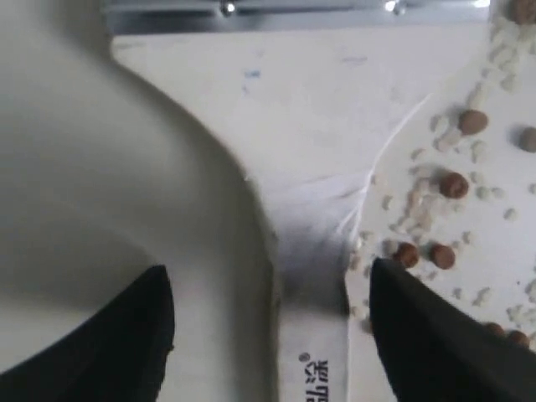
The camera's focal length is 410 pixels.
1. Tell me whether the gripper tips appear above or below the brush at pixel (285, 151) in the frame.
below
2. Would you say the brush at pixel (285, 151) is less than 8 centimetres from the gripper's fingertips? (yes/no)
yes
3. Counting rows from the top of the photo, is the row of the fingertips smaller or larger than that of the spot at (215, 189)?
larger
